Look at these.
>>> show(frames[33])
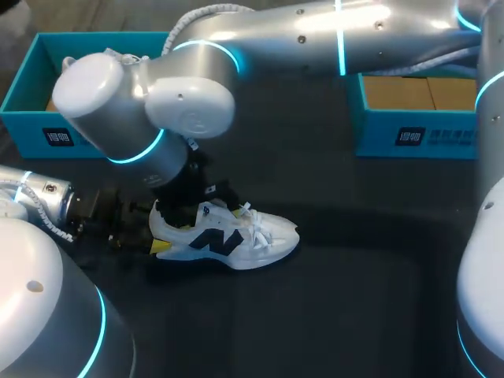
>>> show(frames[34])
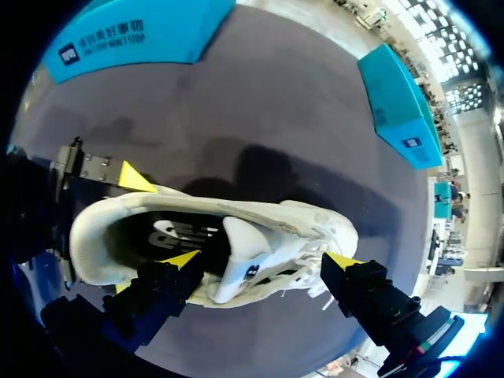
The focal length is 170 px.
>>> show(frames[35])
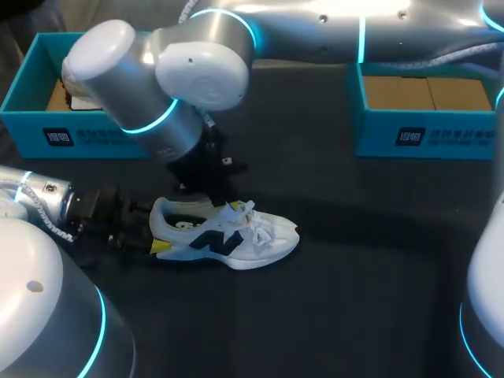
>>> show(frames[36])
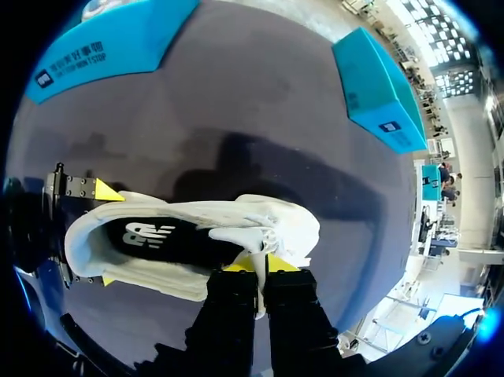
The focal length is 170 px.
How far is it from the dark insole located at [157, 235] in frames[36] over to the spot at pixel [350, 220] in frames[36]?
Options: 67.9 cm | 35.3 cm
35.3 cm
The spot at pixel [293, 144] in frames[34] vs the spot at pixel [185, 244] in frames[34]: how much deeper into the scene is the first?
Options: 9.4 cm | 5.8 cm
9.4 cm
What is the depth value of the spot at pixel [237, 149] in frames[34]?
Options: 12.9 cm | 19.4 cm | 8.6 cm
19.4 cm
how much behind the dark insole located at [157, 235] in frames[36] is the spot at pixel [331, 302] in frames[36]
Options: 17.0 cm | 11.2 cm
17.0 cm
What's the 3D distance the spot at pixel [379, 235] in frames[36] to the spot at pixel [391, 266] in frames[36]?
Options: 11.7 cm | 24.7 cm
24.7 cm
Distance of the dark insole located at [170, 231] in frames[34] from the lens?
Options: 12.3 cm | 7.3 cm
12.3 cm
